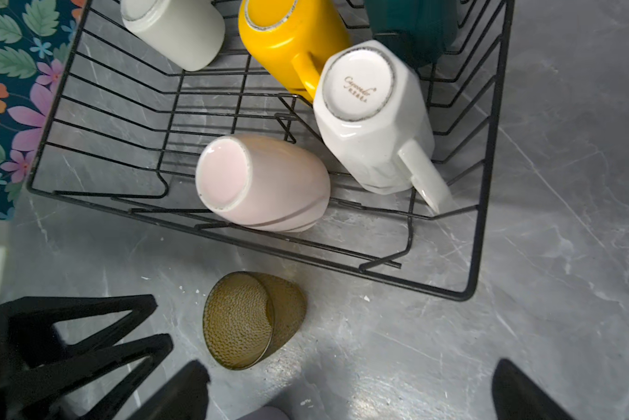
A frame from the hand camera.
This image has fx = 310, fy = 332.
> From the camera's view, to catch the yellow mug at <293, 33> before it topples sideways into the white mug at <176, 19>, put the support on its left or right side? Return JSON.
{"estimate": "left"}
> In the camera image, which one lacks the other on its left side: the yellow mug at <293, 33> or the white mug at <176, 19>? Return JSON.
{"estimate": "the white mug"}
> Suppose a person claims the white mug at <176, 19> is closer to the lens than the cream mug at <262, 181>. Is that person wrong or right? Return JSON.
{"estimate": "wrong"}
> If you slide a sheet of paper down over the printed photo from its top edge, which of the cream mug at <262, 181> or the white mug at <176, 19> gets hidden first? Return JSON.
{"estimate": "the white mug"}
